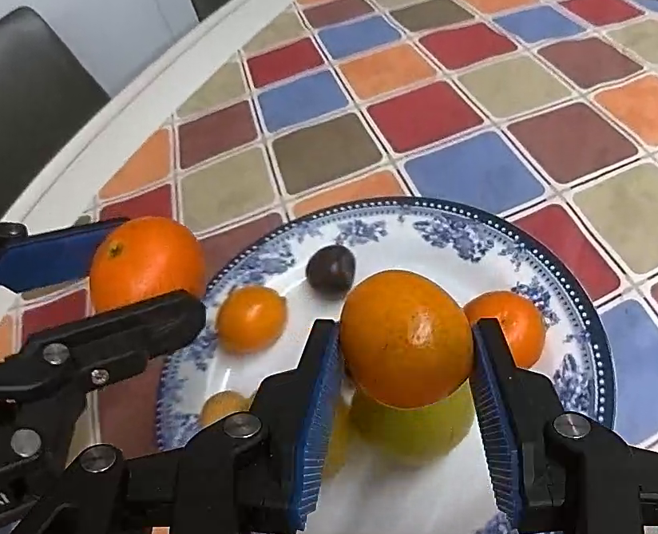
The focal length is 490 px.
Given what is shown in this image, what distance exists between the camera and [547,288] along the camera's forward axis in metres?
0.218

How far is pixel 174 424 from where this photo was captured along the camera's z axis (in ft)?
0.755

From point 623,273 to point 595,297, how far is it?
0.86 inches

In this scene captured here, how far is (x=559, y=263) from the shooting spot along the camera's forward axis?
0.221 metres

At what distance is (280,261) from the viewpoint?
275 mm

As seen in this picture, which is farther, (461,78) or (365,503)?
(461,78)

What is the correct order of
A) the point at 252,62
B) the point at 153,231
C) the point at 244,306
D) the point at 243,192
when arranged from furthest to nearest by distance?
1. the point at 252,62
2. the point at 243,192
3. the point at 244,306
4. the point at 153,231

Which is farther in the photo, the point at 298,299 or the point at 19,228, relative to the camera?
the point at 298,299

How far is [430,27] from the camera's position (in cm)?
40.8

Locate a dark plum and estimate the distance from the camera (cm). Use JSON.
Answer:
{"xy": [330, 266], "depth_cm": 24.9}

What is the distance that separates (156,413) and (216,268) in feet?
0.328

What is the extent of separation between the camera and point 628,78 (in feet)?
0.999

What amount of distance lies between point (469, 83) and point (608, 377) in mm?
250

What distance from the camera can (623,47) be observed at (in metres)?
0.328

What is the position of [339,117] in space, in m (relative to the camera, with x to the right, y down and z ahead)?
(0.007, -0.111, 0.357)

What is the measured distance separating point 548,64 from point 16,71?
789mm

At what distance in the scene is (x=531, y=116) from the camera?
1.003 feet

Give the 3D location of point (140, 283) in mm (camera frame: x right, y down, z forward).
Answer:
(-57, 6, 143)
